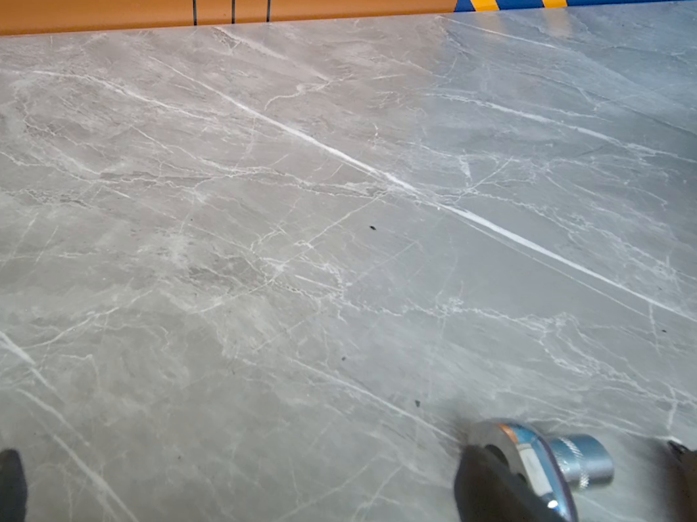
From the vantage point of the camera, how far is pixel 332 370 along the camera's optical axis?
19.4cm

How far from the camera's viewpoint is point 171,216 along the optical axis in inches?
8.84

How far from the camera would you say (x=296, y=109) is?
0.999ft

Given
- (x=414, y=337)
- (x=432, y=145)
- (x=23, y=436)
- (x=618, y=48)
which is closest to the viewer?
(x=23, y=436)

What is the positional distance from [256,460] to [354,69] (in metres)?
0.284

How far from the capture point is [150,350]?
0.179m

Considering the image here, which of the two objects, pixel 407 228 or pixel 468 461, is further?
pixel 407 228

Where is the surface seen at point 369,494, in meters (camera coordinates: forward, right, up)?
(0.169, 0.005, -0.076)

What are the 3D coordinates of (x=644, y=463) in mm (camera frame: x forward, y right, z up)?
(203, 105, -69)

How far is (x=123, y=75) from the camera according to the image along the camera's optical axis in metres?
0.295

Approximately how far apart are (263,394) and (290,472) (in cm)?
2.8

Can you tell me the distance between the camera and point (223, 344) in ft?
0.618

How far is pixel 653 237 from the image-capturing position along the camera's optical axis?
285mm

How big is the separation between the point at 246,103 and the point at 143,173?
0.096 meters

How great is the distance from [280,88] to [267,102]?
0.020m

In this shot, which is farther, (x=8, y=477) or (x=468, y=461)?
(x=468, y=461)

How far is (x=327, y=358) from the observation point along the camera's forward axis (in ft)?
0.645

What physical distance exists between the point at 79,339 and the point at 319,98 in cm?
22.4

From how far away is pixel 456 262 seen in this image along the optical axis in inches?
9.64

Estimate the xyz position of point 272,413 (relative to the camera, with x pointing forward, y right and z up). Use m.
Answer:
(0.177, -0.031, -0.056)

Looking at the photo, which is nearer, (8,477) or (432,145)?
(8,477)

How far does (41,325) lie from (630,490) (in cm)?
23.7

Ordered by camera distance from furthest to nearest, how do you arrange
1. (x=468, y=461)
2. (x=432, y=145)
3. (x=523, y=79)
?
1. (x=523, y=79)
2. (x=432, y=145)
3. (x=468, y=461)
